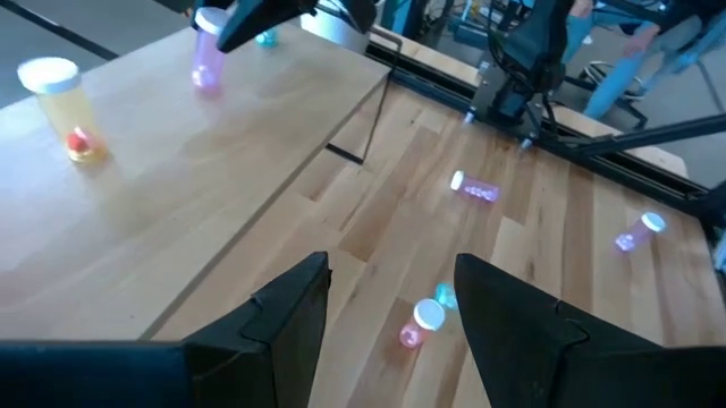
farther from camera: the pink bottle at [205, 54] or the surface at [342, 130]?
Farther: the surface at [342, 130]

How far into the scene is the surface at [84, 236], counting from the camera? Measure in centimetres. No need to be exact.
The camera is 21 centimetres from the surface at [84, 236].

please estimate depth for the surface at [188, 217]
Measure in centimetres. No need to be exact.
The depth is 23 centimetres.

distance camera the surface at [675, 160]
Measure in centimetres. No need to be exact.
69 centimetres or so.

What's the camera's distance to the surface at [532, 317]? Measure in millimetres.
Roughly 68 millimetres from the viewpoint.

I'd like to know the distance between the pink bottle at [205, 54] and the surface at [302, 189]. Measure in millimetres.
roughly 199 millimetres

